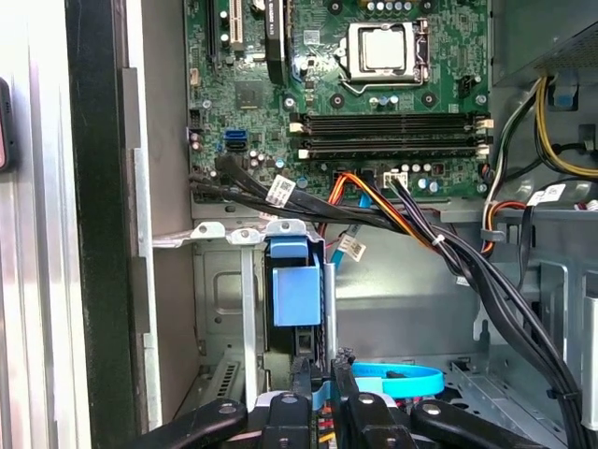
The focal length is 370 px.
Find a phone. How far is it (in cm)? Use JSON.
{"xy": [7, 130], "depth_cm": 30.3}
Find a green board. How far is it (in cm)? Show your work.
Location: (458, 21)
Endpoints: (189, 99), (478, 99)
Size in pixels = 478 - 189 = 289 px
Physical size ~ 23.7 cm
Depth = focal length * physical size / size in pixels = 370 * 23.7 / 289 = 30.3 cm
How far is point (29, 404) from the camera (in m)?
0.326
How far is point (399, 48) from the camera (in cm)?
29.6
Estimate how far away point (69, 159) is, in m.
0.315
